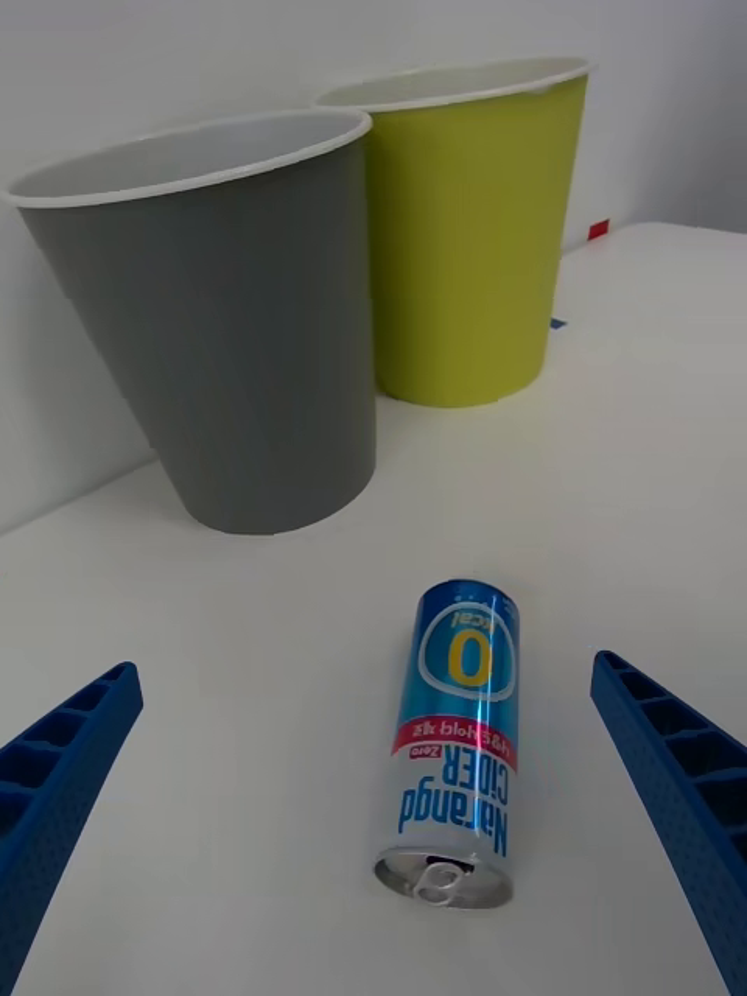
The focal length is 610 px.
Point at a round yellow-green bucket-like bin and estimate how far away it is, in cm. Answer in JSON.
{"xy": [467, 249], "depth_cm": 44.1}
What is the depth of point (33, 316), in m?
0.426
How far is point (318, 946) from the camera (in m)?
0.230
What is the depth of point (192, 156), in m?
0.435
